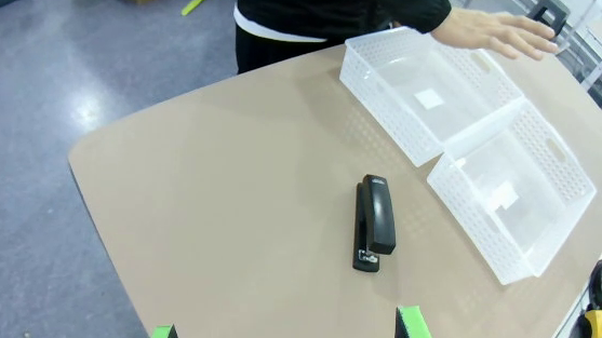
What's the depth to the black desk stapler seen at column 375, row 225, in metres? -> about 0.425 m
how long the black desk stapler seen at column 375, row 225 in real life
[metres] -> about 0.117 m
